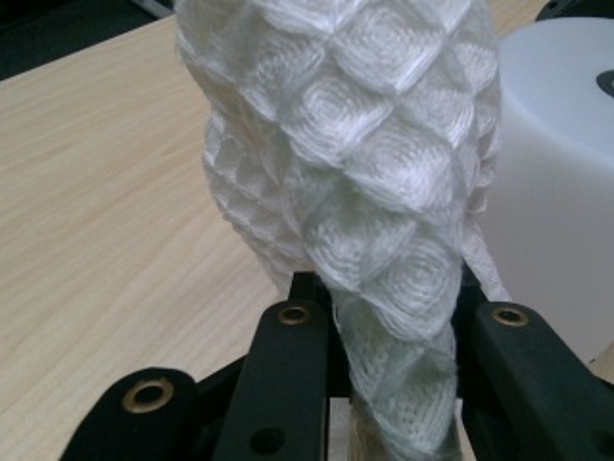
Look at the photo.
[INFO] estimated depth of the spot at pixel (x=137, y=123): 305 millimetres.
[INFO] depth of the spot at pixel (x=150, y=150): 286 millimetres.
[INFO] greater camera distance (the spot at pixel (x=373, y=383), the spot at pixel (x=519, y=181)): The spot at pixel (x=519, y=181).
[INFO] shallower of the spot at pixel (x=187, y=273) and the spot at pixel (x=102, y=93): The spot at pixel (x=187, y=273).
